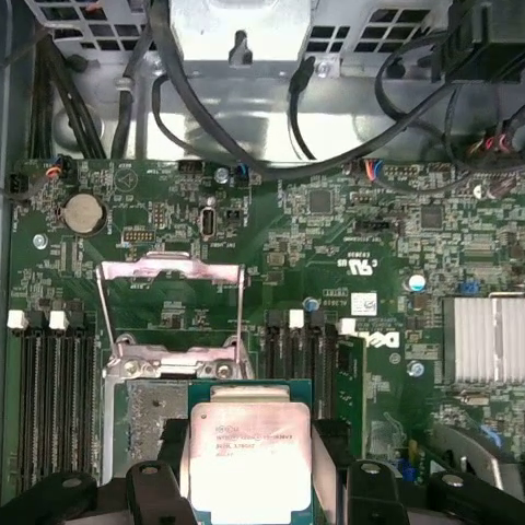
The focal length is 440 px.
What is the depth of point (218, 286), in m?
0.22
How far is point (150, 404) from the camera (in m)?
0.22
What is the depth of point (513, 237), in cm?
22.3
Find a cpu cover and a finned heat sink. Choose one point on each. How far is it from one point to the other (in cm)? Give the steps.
Cpu cover: at (171, 267), depth ≈ 22.3 cm
Finned heat sink: at (492, 340), depth ≈ 20.9 cm
Gap across the image ≈ 16.2 cm
Depth gap = 22.3 − 20.9 = 1.4 cm
Distance = √(gap across the image² + depth gap²) = √(16.2² + 1.4²) = 16.3 cm
